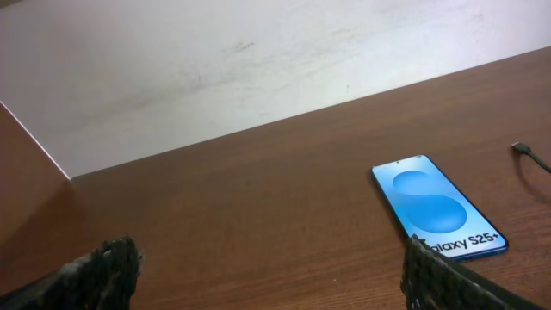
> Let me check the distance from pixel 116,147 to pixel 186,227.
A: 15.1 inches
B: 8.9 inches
A
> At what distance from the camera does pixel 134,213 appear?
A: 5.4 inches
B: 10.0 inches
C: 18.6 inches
C
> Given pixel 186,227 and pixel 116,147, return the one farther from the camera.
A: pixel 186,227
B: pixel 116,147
B
